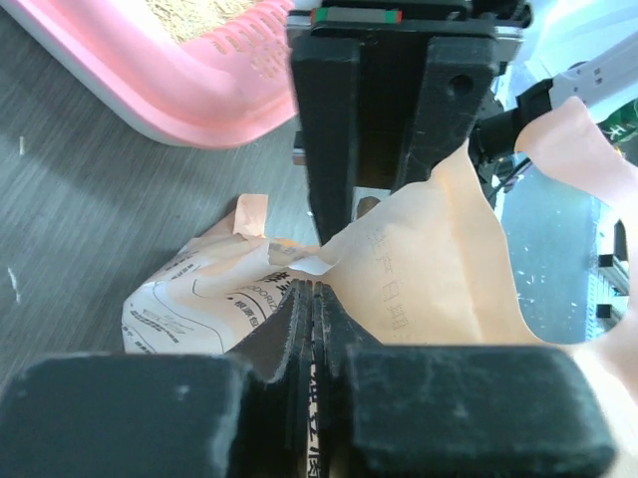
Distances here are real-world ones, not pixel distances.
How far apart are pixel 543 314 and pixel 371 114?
639mm

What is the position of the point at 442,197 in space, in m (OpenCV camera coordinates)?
(0.044, -0.016, 0.139)

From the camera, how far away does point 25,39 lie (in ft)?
0.86

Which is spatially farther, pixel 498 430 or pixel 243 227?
pixel 243 227

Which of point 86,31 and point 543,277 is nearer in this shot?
point 86,31

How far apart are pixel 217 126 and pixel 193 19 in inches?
6.14

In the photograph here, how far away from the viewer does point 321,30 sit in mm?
125

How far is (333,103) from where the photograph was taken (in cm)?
13.2

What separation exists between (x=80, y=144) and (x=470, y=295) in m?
0.28

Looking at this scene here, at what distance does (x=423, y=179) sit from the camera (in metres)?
0.15

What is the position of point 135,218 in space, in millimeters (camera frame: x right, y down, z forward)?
(-139, -17, 292)

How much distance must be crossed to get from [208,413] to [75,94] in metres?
0.32

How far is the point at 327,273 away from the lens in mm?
147

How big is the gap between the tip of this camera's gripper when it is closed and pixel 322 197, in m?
0.04

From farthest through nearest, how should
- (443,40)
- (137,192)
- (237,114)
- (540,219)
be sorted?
(540,219)
(137,192)
(237,114)
(443,40)

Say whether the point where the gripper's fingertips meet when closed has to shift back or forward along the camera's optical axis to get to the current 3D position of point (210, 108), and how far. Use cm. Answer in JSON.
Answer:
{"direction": "forward", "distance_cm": 8.6}

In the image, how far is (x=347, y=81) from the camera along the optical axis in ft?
0.41

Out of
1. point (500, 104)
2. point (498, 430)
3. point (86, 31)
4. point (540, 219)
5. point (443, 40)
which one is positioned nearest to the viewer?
point (498, 430)

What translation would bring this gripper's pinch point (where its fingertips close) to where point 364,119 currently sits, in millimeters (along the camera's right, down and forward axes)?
(21, -67, 6)

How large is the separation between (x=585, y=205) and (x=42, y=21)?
0.95 meters

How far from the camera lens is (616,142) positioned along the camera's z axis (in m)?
0.85

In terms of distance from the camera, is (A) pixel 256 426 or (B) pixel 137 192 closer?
(A) pixel 256 426

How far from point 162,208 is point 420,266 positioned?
0.770ft

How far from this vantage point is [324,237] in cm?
16.7

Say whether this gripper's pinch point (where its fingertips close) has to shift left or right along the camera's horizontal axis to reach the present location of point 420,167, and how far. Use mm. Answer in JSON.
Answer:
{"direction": "right", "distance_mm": 41}

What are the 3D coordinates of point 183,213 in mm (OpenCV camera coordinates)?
(-110, -22, 315)

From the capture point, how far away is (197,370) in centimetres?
3.3
